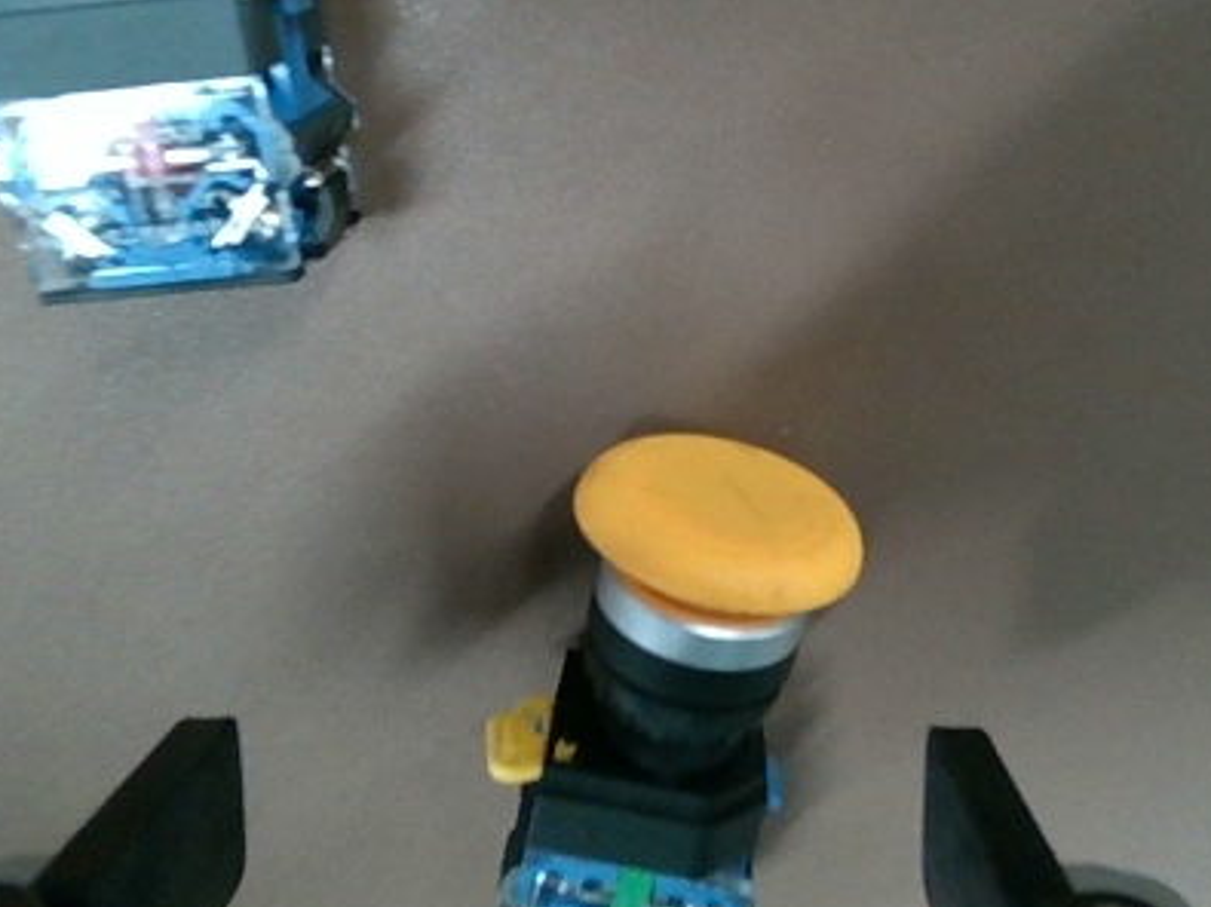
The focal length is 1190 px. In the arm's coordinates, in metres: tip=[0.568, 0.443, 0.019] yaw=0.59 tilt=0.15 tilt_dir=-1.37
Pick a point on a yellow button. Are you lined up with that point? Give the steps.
Yellow button: pixel (660, 730)
Going straight down, the gripper lands at: (594, 751)
Offset right in the picture ≈ 0.009 m
Offset up in the picture ≈ 0.007 m
Picture right, in the arm's axes = (cos(yaw), sin(yaw)) = (cos(0.59), sin(0.59)) = (0.831, 0.556)
Picture up, in the arm's axes = (-sin(yaw), cos(yaw)) = (-0.556, 0.831)
Move = offset right * picture right + offset up * picture up = 0.009 * (0.831, 0.556) + 0.007 * (-0.556, 0.831) = (0.004, 0.011) m
Goal = tip + move = (0.568, 0.443) + (0.004, 0.011) = (0.572, 0.454) m
Length of the move = sqrt(0.004^2 + 0.011^2) = 0.012 m
Lined up (within 0.02 m)? 0.012 < 0.02, so yes
